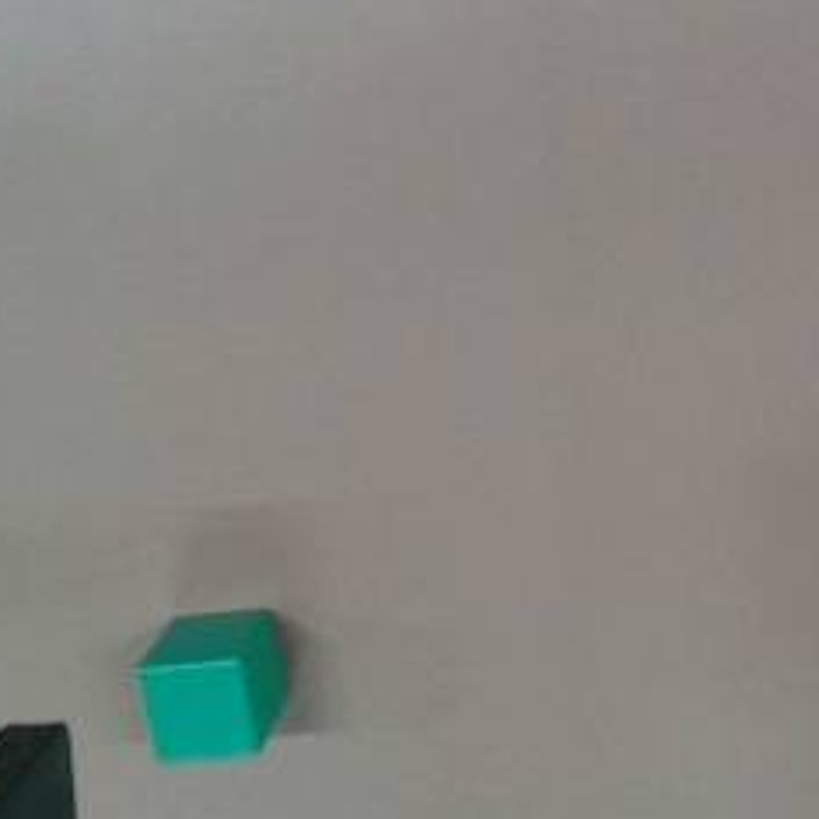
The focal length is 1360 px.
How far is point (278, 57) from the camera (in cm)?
58.4
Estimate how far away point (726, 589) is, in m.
0.625
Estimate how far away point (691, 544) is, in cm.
62.2
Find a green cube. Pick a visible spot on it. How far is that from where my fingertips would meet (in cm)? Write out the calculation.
Where the fingertips would meet: pixel (486, 768), depth: about 16.4 cm
Green cube: pixel (211, 673), depth: about 59.5 cm
Forward = object depth - fingertip depth = 59.5 - 16.4 = 43.1 cm
Right of the fingertips: about -14.9 cm
Down from the fingertips: about 11.6 cm
Total distance = sqrt(forward^2 + right^2 + down^2) = sqrt(43.1^2 + (-14.9)^2 + 11.6^2) = 47.1 cm
